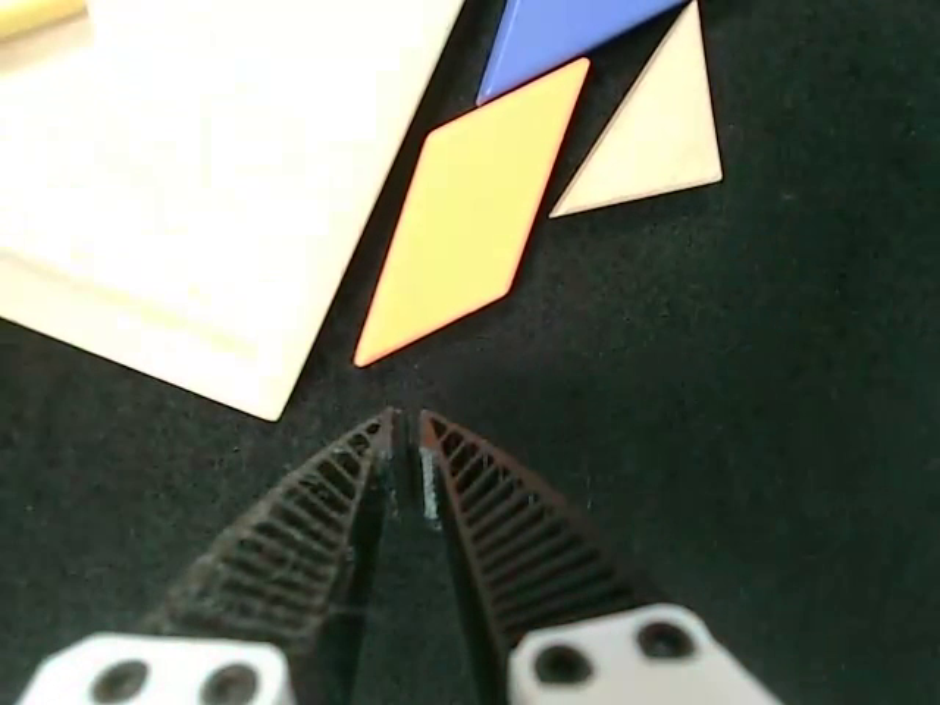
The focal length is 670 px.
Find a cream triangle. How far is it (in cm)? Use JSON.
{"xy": [654, 138], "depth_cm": 13.9}
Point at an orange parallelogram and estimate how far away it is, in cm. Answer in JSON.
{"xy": [470, 207], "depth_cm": 13.8}
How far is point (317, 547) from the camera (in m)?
0.093
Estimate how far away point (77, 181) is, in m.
0.131
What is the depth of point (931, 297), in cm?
15.9
